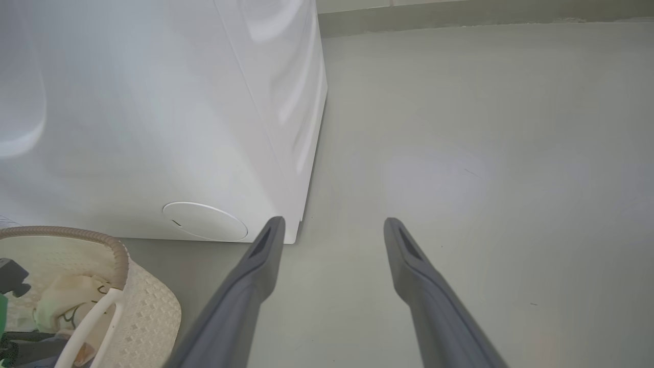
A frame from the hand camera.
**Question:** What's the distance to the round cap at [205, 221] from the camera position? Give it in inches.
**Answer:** Approximately 12.5 in.

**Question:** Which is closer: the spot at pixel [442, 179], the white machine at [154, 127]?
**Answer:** The white machine at [154, 127].

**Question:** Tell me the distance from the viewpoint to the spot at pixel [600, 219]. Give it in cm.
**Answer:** Approximately 32.6 cm.

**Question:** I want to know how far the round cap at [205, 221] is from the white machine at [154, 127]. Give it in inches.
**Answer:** Approximately 6.2 in.

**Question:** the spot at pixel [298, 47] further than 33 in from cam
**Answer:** No.

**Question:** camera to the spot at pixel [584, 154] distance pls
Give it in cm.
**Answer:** Approximately 39.6 cm.

